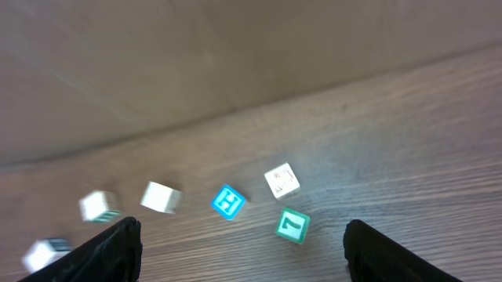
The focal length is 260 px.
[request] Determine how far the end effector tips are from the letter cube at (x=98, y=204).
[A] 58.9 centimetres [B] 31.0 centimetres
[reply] B
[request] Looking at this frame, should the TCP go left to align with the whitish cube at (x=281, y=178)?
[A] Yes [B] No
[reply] B
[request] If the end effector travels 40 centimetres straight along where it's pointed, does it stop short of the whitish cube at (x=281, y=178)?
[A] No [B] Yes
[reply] A
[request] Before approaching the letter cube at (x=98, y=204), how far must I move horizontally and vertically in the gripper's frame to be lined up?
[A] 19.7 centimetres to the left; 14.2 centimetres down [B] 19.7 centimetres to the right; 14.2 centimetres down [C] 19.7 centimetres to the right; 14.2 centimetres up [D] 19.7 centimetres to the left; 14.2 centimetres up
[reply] A
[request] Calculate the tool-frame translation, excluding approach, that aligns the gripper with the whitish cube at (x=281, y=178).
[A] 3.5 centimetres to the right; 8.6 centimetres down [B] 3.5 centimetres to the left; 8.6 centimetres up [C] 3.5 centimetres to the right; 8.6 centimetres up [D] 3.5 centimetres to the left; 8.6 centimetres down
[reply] A
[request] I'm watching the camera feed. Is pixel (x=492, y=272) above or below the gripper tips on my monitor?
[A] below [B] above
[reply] A
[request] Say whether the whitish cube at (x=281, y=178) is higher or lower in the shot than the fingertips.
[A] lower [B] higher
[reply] B
